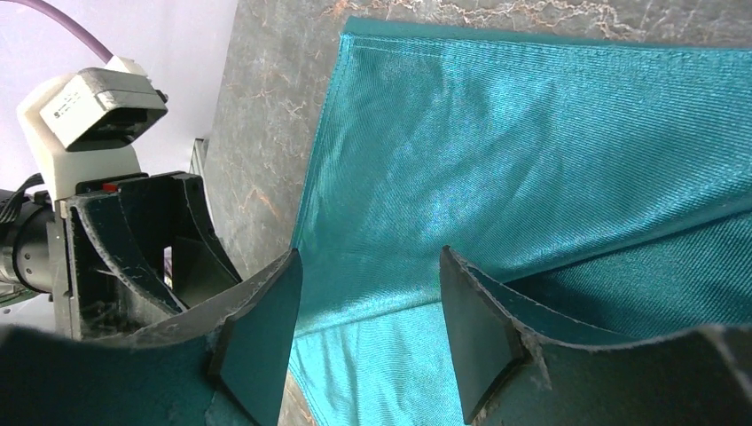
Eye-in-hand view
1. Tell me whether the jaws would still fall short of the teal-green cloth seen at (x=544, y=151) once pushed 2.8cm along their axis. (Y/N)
N
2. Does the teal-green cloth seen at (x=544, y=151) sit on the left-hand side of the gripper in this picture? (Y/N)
N
